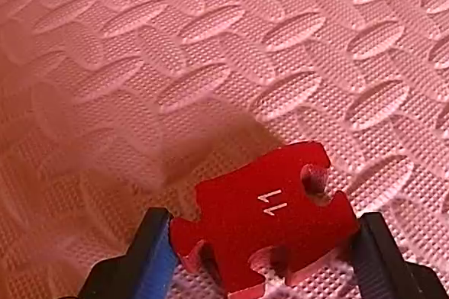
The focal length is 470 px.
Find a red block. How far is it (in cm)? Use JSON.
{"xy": [259, 210], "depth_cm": 11.7}
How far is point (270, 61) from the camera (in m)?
0.169
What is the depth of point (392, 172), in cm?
14.2
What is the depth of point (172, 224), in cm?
11.5
